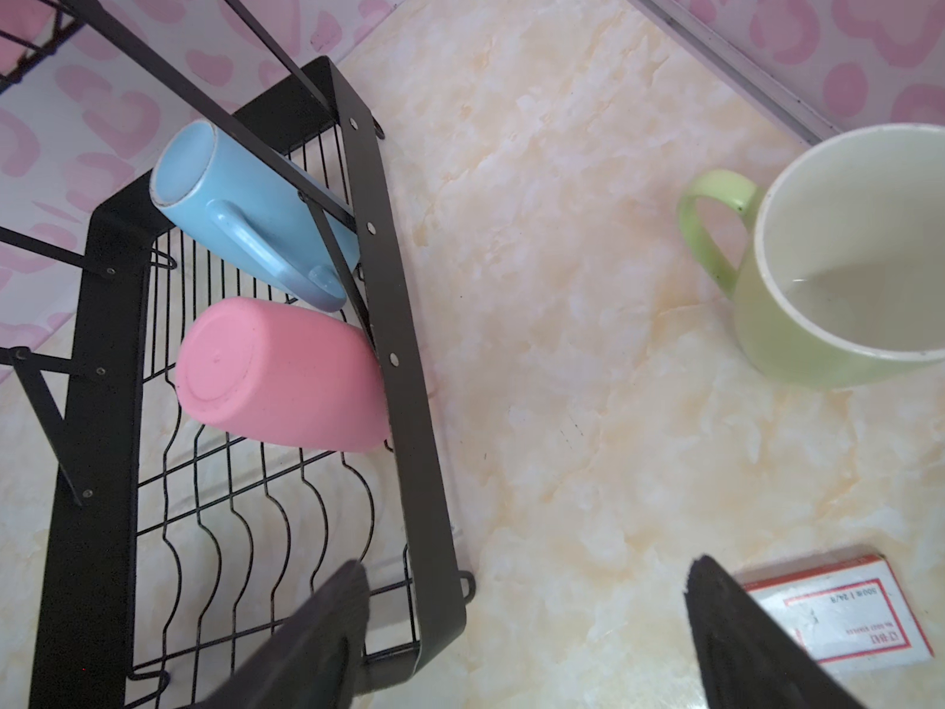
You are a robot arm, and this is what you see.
teleop check: sideways distance from claw to the pale green mug at column 820, row 350?
Answer:
Taken left-right from the claw, the pale green mug at column 820, row 350 is located 104mm right.
teleop check: sideways distance from claw to the light blue mug at column 253, row 208?
Answer:
Taken left-right from the claw, the light blue mug at column 253, row 208 is located 163mm left.
What distance along the pointing axis separates the jaws from the light blue mug at column 253, row 208?
Answer:
The forward offset of the light blue mug at column 253, row 208 from the gripper's fingertips along the approach axis is 185mm.
How much further along its pointing direction must the tool tip go to reach the level of the pale green mug at column 820, row 350?
Answer:
The forward offset of the pale green mug at column 820, row 350 from the gripper's fingertips along the approach axis is 64mm.
